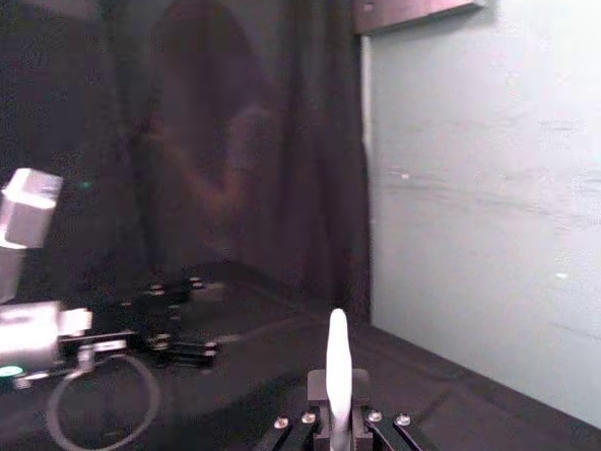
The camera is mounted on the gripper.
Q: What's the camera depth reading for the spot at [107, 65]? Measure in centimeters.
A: 70.5
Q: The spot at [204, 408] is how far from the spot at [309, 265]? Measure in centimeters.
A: 56.0
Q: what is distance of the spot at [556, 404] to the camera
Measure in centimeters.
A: 69.5
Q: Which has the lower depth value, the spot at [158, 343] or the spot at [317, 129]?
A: spot at [158, 343]
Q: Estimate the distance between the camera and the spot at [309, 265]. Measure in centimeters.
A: 96.7
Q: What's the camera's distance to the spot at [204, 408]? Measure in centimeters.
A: 43.1
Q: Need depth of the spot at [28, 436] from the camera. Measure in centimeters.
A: 40.7
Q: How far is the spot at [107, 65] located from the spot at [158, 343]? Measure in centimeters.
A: 56.0
